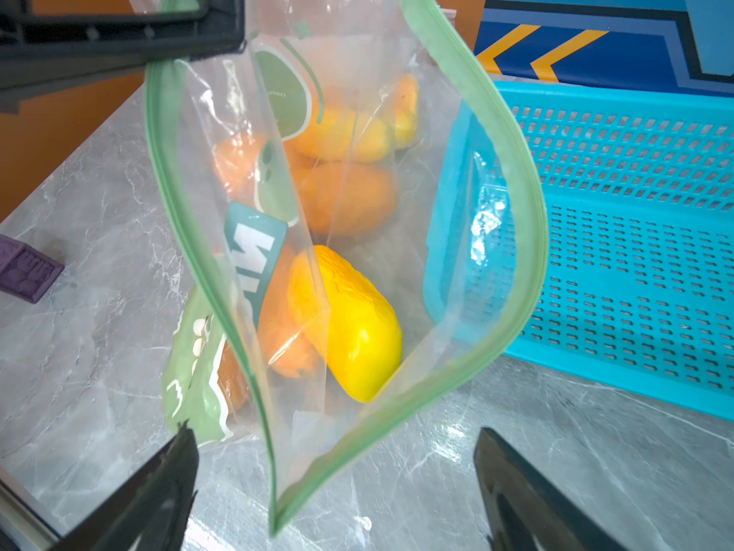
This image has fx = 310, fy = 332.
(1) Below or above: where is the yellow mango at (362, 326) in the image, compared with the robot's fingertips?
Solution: The yellow mango at (362, 326) appears above the robot's fingertips in the image.
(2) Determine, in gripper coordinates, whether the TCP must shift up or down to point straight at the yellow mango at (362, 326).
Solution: In the gripper frame, the vertical direction toward the yellow mango at (362, 326) is down.
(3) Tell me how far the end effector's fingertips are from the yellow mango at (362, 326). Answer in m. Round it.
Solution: The yellow mango at (362, 326) is located 0.13 meters from the end effector's fingertips.
